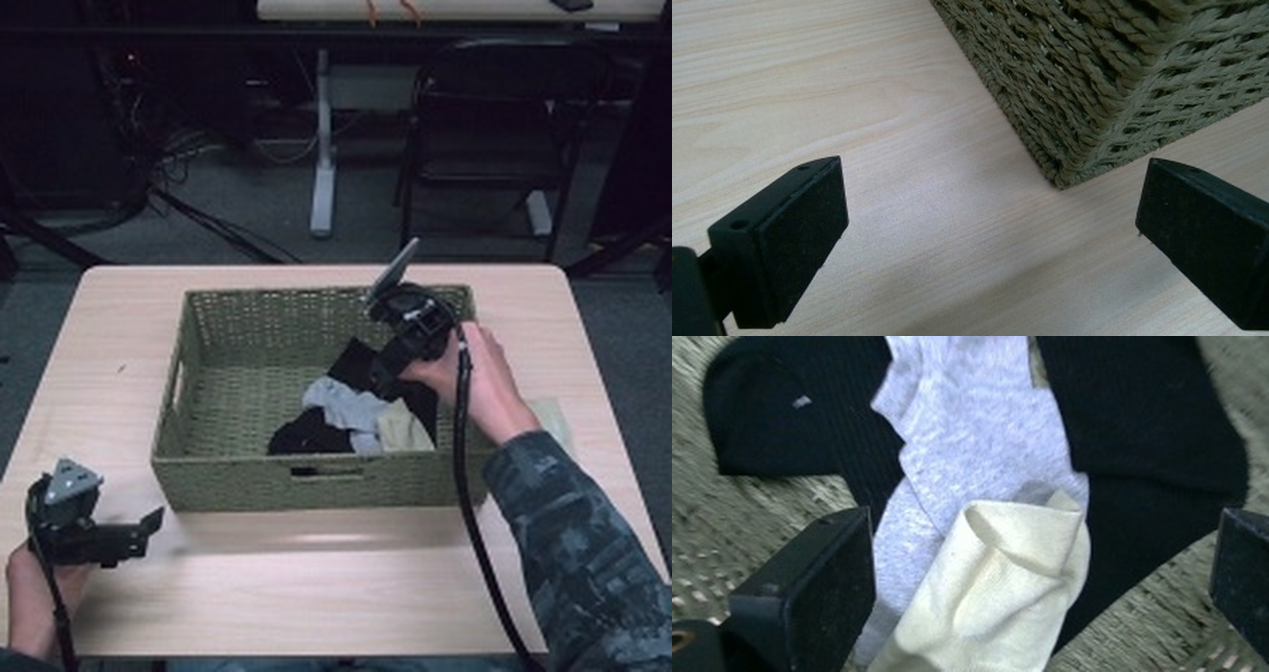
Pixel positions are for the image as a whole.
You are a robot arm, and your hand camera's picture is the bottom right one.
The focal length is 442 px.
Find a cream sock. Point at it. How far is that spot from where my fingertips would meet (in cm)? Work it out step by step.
Where the fingertips would meet: at (1037, 529), depth ≈ 11.2 cm
Cream sock: at (990, 604), depth ≈ 17.2 cm
Ahead = object depth - fingertip depth = 17.2 - 11.2 = 6.0 cm
Right of the fingertips ≈ -1.4 cm
Down from the fingertips ≈ 3.3 cm
Straight-line distance = √(ahead² + right² + down²) = √(6.0² + (-1.4)² + 3.3²) = 7.0 cm
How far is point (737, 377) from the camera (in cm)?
20.2
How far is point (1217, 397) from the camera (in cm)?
20.6
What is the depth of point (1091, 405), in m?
0.203
